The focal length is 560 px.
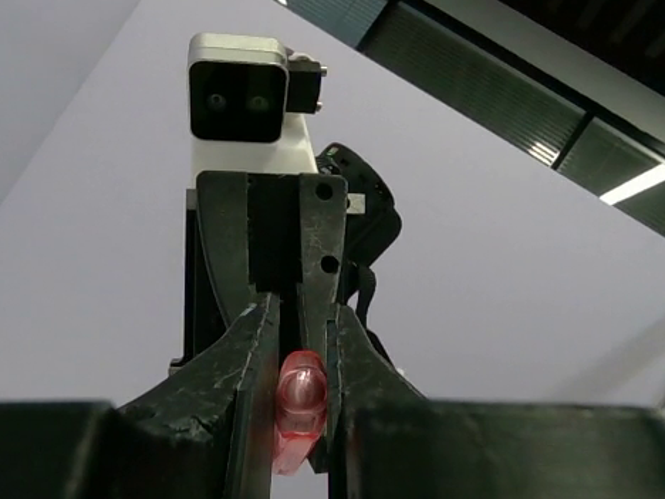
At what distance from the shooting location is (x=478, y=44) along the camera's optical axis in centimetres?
275.7

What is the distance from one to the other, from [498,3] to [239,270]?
2.973 meters

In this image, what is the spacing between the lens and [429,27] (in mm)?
2781

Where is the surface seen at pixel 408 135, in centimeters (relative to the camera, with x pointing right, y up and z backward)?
(11.3, 16.9, -83.4)

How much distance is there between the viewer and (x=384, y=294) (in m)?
0.815

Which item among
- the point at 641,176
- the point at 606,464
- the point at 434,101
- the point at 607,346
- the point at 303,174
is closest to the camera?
the point at 606,464

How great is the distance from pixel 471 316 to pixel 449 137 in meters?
0.264

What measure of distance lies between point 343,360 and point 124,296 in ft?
2.759

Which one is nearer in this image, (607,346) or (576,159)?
(607,346)

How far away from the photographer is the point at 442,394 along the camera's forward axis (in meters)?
0.791

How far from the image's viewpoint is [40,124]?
2.914ft

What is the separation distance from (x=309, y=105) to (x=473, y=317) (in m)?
0.602

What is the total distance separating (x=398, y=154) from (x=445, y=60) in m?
2.123

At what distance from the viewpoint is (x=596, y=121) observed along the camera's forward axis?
8.670 ft

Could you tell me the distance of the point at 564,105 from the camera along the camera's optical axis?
2668 mm

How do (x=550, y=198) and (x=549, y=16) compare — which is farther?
(x=549, y=16)

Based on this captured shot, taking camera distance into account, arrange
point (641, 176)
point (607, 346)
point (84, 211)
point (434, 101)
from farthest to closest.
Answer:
point (641, 176)
point (84, 211)
point (434, 101)
point (607, 346)

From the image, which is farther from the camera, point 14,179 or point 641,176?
point 641,176

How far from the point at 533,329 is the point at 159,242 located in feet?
1.887

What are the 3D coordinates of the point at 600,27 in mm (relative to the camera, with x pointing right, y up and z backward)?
(1304, 1079, -2715)

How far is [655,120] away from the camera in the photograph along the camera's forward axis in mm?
2635

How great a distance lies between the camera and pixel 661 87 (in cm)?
265.0

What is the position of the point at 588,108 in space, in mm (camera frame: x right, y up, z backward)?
(1225, 672, -2667)
